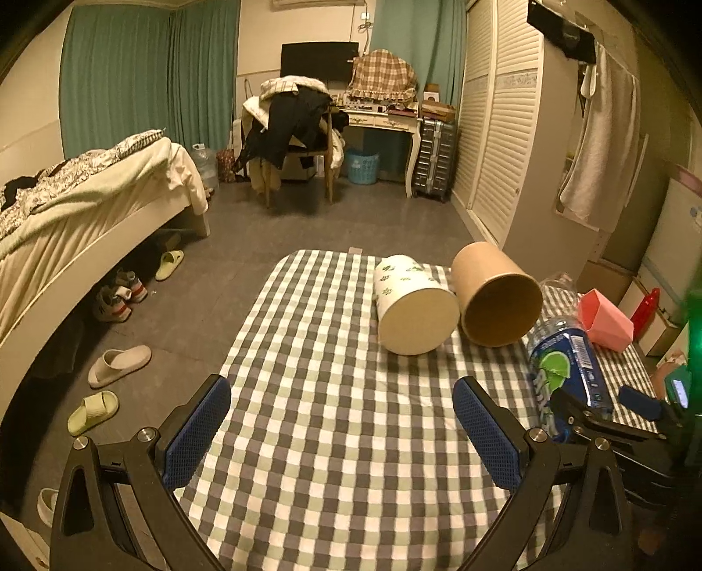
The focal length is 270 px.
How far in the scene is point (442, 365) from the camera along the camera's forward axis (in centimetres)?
22.9

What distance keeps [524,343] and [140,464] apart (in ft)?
1.08

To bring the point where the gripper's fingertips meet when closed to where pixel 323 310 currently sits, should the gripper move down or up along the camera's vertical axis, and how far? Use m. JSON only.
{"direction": "up", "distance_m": 0.025}

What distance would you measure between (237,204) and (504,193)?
1852mm

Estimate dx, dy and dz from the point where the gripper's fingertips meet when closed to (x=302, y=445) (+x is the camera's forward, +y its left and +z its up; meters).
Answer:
(0.037, 0.027, -0.065)

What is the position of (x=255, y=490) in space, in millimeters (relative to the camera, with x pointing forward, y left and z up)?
(138, 56, -123)

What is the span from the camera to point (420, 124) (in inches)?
69.33

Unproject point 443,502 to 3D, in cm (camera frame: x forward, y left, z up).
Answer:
(13.4, -6.9, -13.5)

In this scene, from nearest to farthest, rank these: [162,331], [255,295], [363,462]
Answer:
[363,462] → [162,331] → [255,295]

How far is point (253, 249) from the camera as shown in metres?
1.36

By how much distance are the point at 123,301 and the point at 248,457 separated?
116.1cm

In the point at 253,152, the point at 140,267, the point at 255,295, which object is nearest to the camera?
the point at 255,295

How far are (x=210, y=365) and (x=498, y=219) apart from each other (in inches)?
62.39

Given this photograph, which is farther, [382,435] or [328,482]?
[382,435]

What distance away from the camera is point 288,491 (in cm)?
14.0

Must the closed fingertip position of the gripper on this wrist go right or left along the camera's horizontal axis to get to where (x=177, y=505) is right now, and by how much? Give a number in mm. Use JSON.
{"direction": "left", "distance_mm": 38}

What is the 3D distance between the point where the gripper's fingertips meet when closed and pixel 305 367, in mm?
95

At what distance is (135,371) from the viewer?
0.74m

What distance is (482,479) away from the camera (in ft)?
0.47

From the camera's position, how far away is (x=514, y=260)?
3.869 feet

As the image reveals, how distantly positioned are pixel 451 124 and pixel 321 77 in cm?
127.2

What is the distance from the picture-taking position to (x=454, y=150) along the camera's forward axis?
6.163 feet

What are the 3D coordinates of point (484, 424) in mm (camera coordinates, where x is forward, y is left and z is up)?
(78, -50, -43)

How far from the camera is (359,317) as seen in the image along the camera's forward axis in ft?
0.88

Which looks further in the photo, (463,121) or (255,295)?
(463,121)

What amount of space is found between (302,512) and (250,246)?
141.9cm

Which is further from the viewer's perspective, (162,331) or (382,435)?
(162,331)
